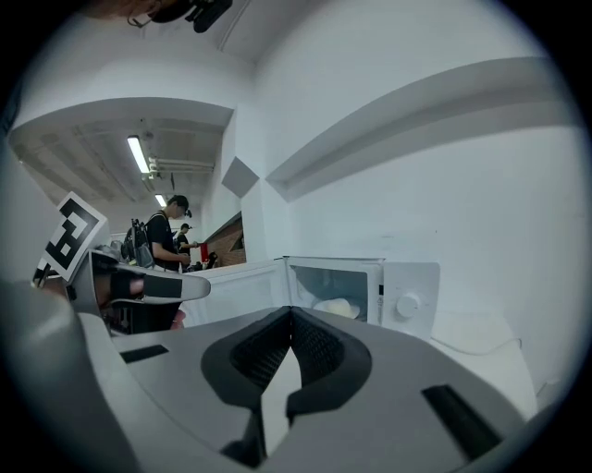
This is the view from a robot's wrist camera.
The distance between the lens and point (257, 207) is 880 mm.
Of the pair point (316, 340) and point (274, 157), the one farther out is point (274, 157).
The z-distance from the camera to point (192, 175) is 2976 mm.
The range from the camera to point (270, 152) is 772 mm.
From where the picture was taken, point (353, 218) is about 588 mm away.
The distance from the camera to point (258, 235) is 898 mm.
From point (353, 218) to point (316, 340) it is 589 mm.
